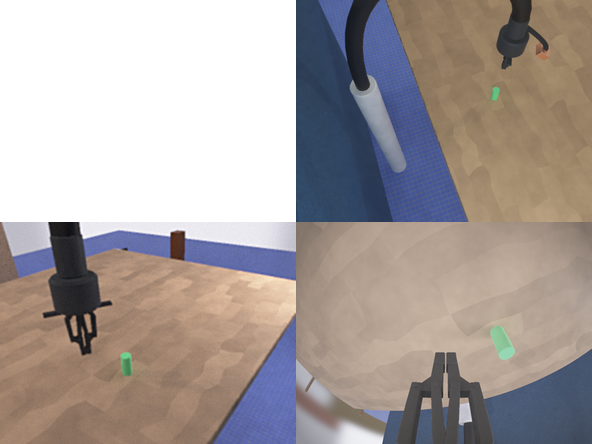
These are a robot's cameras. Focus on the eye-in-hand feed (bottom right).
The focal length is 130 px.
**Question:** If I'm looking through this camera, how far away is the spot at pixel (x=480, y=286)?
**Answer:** Around 149mm.

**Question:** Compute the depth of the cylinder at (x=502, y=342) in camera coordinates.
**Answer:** That's 152mm.

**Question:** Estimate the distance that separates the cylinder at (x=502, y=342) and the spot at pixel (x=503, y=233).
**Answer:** Around 136mm.

